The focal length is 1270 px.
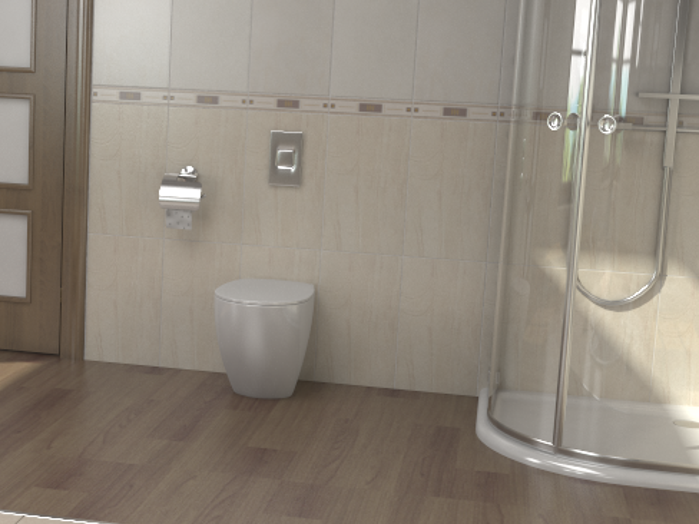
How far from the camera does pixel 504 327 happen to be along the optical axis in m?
4.10

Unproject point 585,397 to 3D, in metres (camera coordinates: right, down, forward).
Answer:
(0.70, 0.40, 3.85)

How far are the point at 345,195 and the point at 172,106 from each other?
73 cm

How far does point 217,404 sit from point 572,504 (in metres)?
1.35

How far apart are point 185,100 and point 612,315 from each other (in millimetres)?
1827

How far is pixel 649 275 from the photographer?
3743 millimetres

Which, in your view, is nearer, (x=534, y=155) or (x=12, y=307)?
(x=534, y=155)

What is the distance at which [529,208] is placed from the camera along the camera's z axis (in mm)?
3955

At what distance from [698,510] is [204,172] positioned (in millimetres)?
2145

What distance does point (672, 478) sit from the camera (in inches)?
149

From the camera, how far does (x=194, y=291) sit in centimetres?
482

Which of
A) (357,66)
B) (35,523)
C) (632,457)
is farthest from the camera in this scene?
(357,66)

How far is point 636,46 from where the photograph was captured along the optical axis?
368 cm

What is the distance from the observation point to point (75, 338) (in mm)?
4883

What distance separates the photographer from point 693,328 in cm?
375

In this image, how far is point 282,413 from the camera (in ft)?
14.2

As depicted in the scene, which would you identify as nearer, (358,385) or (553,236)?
(553,236)

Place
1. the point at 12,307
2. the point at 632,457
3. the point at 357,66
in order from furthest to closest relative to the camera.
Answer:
the point at 12,307 > the point at 357,66 > the point at 632,457

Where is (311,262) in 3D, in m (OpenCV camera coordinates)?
(-0.14, 0.00, 4.75)

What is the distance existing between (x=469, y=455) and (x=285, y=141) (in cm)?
140

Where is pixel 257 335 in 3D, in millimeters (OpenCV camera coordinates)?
(-315, 251, 4309)

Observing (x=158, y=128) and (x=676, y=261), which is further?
(x=158, y=128)

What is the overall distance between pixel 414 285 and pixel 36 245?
1477 mm
